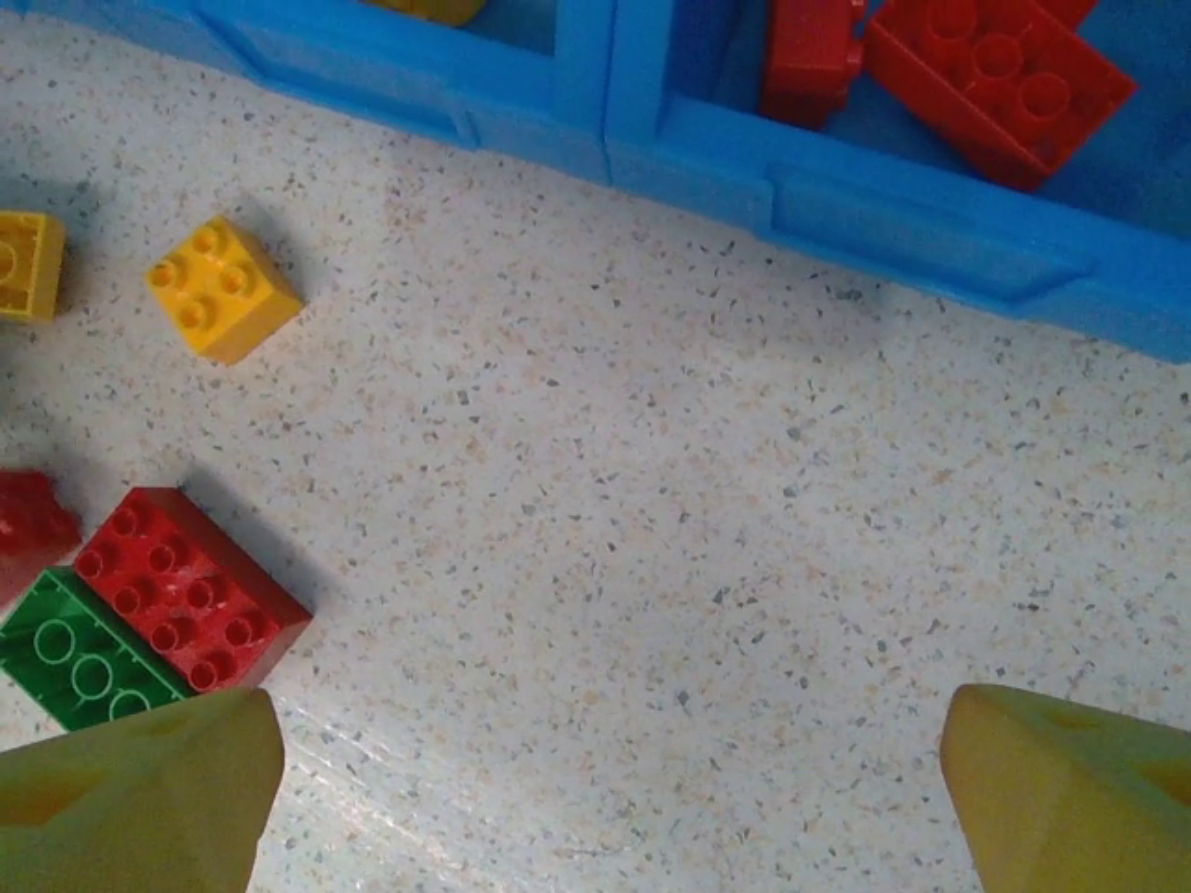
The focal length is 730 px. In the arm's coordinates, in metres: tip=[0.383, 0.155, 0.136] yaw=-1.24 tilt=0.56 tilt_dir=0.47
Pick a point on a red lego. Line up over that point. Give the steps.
Red lego: pixel (188, 586)
Spot straight below the gripper: (644, 611)
Error right in the picture ≈ -0.130 m
Error up in the picture ≈ 0.009 m
Picture right, in the arm's axes = (cos(yaw), sin(yaw)) = (cos(-1.24), sin(-1.24)) = (0.325, -0.946)
Picture up, in the arm's axes = (-sin(yaw), cos(yaw)) = (0.946, 0.325)
Move = error right × picture right + error up × picture up = -0.130 × (0.325, -0.946) + 0.009 × (0.946, 0.325) = (-0.034, 0.126) m
New position = tip + move = (0.383, 0.155) + (-0.034, 0.126) = (0.349, 0.281) m
Distance to move = √((-0.034)² + 0.126²) = 0.131 m
Lined up already (within 0.02 m)? 0.131 ≥ 0.02, so no
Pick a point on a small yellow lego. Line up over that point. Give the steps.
Small yellow lego: pixel (226, 287)
Spot straight below the gripper: (644, 611)
Error right in the picture ≈ -0.121 m
Error up in the picture ≈ 0.097 m
Picture right, in the arm's axes = (cos(yaw), sin(yaw)) = (cos(-1.24), sin(-1.24)) = (0.325, -0.946)
Picture up, in the arm's axes = (-sin(yaw), cos(yaw)) = (0.946, 0.325)
Move = error right × picture right + error up × picture up = -0.121 × (0.325, -0.946) + 0.097 × (0.946, 0.325) = (0.052, 0.146) m
New position = tip + move = (0.383, 0.155) + (0.052, 0.146) = (0.435, 0.301) m
Distance to move = √(0.052² + 0.146²) = 0.155 m
Lined up already (within 0.02 m)? 0.155 ≥ 0.02, so no
